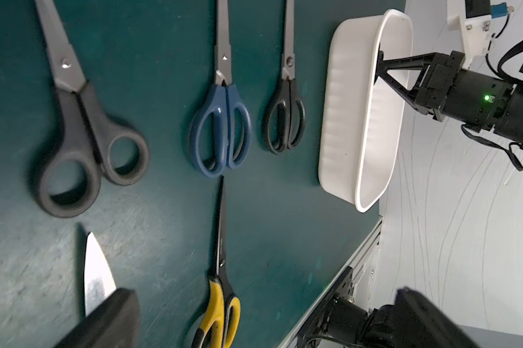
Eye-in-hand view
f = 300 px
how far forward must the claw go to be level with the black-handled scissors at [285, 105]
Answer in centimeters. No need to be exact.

23 cm in the pointing direction.

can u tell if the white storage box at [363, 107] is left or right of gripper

The answer is right.

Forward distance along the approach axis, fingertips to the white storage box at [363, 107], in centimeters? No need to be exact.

Close to 26 cm.

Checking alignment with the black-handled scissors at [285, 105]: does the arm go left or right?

Right, judging by the image.

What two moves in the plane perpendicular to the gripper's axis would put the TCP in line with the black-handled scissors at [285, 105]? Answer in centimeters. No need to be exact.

Move the gripper 2 cm to the right and 3 cm down.

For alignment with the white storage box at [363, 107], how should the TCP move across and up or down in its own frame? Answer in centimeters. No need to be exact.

The alignment correction needed for the white storage box at [363, 107] in the end effector's frame is 11 cm to the right and 4 cm down.

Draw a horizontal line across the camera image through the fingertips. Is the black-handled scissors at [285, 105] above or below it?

The black-handled scissors at [285, 105] appears above the fingertips in the camera image.

